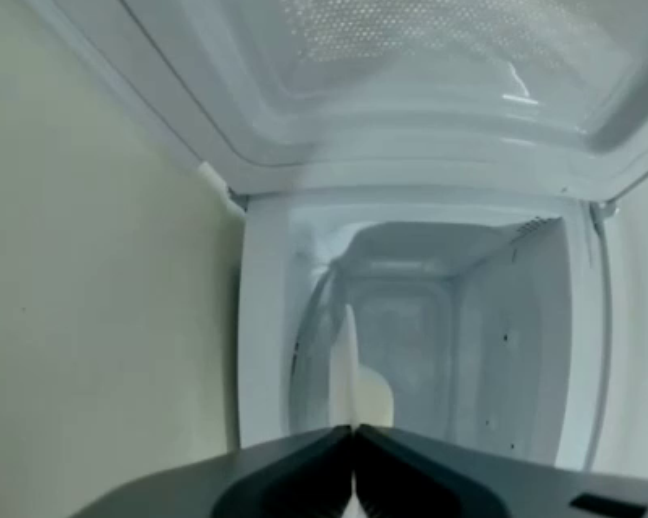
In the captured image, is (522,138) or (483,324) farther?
(483,324)

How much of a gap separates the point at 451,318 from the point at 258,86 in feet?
1.168

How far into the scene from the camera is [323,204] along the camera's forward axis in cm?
14.1

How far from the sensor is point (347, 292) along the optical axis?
36.0 cm

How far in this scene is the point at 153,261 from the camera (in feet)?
0.396

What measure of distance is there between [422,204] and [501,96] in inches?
2.66

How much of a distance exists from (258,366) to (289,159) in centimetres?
10.7

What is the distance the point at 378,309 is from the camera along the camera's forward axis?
356mm

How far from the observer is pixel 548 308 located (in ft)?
0.394

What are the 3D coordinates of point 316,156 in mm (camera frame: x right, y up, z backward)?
(-4, 47, -111)

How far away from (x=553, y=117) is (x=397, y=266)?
26.2 centimetres

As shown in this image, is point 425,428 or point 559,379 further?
point 425,428

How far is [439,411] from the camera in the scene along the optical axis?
0.297 metres

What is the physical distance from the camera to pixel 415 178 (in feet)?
0.387

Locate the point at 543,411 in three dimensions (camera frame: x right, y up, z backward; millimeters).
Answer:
(143, -95, -101)

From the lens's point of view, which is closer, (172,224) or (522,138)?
(522,138)

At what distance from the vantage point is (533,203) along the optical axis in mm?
115
